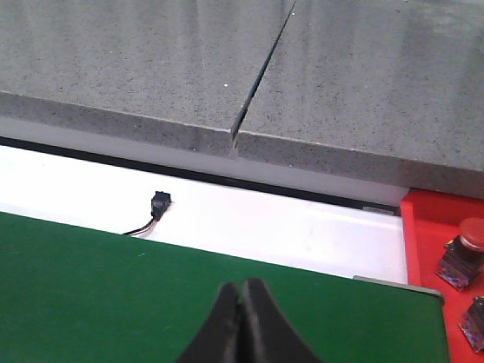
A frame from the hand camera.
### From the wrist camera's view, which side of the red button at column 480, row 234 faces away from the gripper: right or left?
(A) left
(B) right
B

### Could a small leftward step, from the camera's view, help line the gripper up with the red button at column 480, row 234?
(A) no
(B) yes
A

